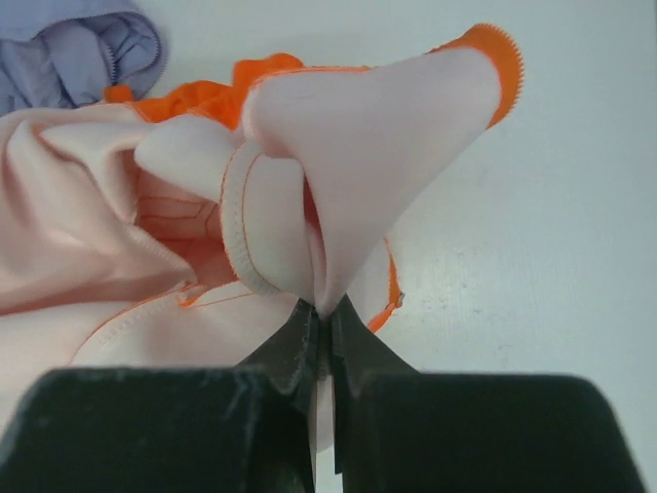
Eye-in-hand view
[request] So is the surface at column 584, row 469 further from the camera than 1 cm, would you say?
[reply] yes
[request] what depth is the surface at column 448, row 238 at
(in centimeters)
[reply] The surface at column 448, row 238 sits about 45.0 cm away.
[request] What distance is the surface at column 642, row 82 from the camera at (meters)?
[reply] Its depth is about 0.430 m.
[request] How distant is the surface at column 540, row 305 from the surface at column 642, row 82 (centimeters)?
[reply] The distance is about 26.5 cm.
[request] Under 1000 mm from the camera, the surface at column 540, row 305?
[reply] yes
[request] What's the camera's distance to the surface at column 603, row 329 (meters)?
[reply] 0.433 m or so.
